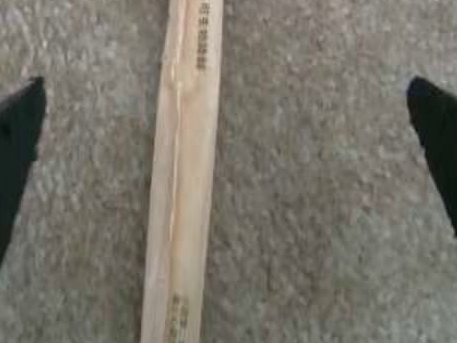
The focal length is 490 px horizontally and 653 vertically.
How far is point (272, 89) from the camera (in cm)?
15.9
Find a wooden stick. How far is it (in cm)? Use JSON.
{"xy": [187, 116], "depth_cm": 14.0}
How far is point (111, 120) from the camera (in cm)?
15.3
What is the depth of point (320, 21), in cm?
16.6
